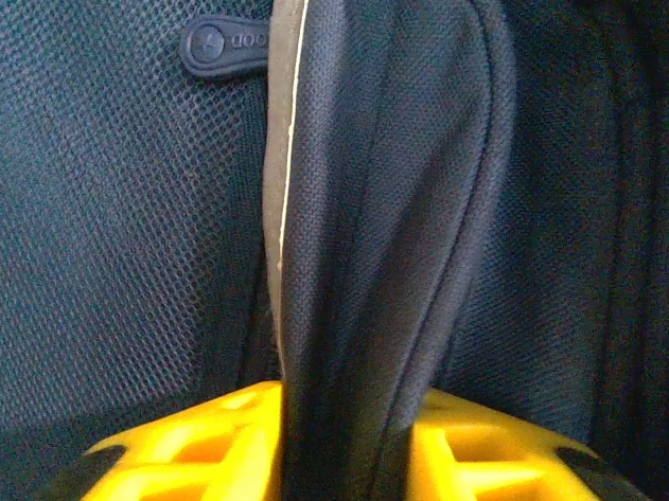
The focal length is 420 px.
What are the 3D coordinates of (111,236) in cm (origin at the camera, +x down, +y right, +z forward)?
(-0.3, -5.2, 9.7)

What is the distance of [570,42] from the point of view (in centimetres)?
9.1

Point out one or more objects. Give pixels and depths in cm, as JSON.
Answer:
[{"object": "backpack", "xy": [101, 258], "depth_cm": 9.8}]

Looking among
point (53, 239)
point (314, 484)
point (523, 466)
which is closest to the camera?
point (523, 466)

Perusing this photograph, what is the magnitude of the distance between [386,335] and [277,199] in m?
0.032

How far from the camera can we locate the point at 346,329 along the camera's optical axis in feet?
0.268

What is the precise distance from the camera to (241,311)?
93mm

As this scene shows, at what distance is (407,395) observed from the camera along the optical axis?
6.8 centimetres

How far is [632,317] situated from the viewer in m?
0.082

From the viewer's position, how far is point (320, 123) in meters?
0.076

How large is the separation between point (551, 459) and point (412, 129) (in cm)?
5.8

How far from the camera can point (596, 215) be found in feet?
0.287

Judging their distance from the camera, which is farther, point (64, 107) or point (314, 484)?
point (64, 107)

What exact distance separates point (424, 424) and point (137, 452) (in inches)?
1.80

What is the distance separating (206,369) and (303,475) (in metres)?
0.032

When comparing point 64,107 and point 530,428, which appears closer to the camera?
point 530,428

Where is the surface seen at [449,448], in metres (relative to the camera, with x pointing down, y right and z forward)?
(0.030, 0.018, 0.064)

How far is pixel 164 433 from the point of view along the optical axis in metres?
0.068
